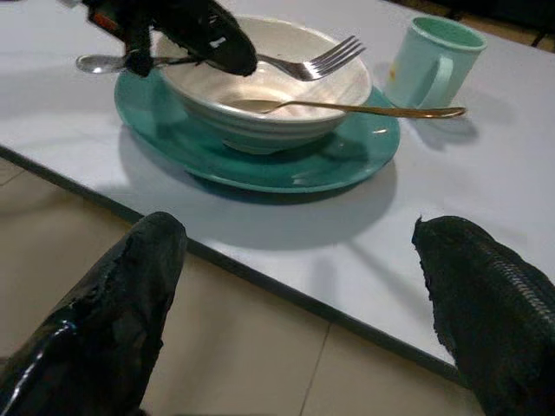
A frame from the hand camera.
What's the range from the camera to the point at (x=160, y=224)? Answer in centimetres. Roughly is fine. Answer in a sentence.
I'd say 9 cm.
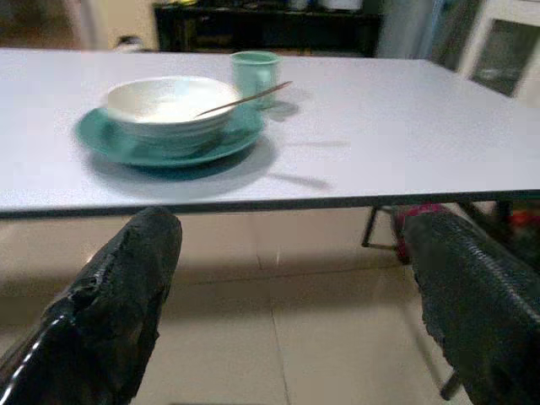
What's the range from the camera to the point at (x=122, y=153)? Answer in centimetres. Roughly is fine. Answer in a sentence.
I'd say 36 cm.
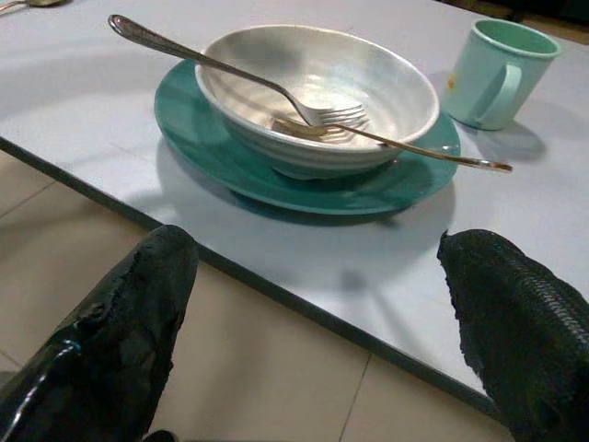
What's the range from the camera to the point at (x=205, y=51)? Answer in centimetres. Roughly is fine. Answer in a sentence.
I'd say 24 cm.
